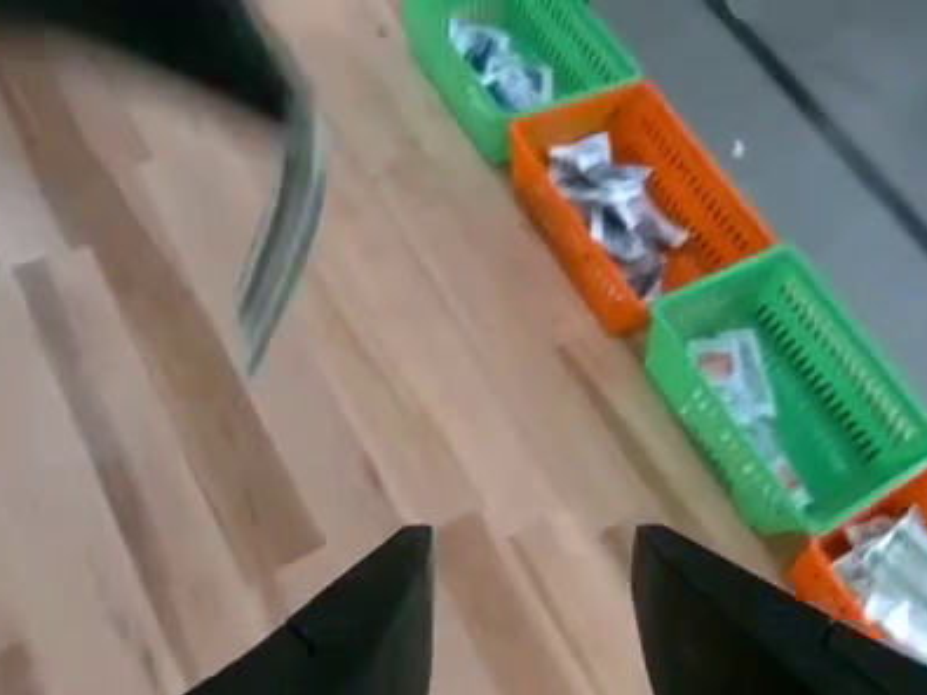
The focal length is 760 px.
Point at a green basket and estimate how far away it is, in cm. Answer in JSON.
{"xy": [862, 435], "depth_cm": 45.6}
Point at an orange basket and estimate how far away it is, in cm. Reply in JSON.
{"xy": [627, 113], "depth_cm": 51.3}
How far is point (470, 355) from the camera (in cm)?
45.9
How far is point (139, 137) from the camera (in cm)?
48.6
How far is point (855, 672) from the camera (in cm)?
6.3
